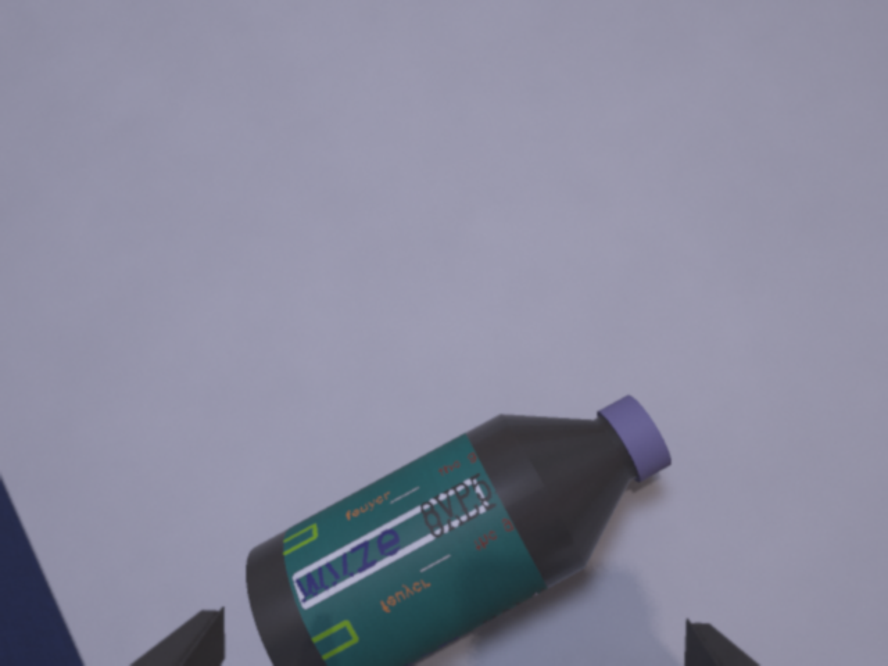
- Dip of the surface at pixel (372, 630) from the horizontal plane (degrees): 36°
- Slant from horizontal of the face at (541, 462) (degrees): 32°
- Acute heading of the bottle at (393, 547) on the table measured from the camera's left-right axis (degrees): 26°
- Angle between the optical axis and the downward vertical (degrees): 26°
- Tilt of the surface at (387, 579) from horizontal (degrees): 15°
